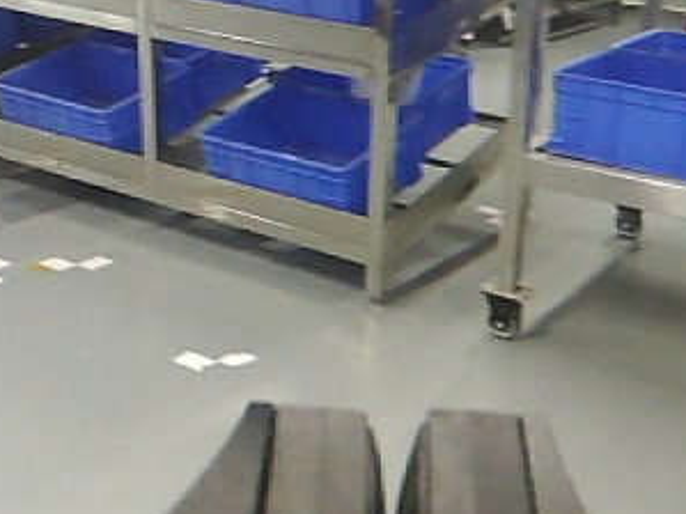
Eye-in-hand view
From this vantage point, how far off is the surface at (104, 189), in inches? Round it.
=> 113 in.
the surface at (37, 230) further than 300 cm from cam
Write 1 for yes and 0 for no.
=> 0
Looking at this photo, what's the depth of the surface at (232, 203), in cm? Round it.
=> 242 cm.
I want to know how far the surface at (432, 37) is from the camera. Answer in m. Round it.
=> 2.26 m.
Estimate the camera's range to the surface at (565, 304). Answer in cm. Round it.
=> 234 cm.
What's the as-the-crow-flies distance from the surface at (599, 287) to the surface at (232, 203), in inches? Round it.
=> 32 in.
